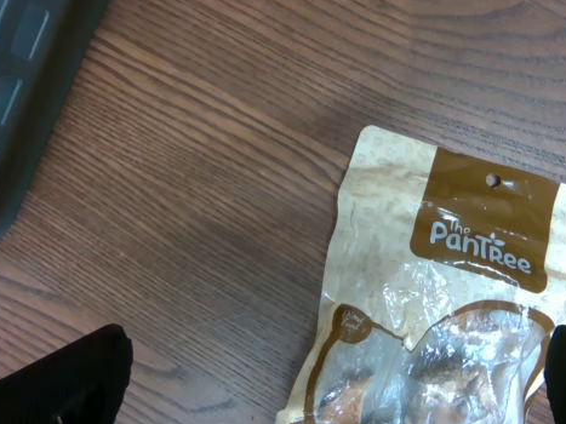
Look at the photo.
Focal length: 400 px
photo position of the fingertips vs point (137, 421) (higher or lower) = Higher
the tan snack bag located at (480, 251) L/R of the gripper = Right
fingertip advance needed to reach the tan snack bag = 4 inches
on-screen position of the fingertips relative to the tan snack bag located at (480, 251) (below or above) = Below
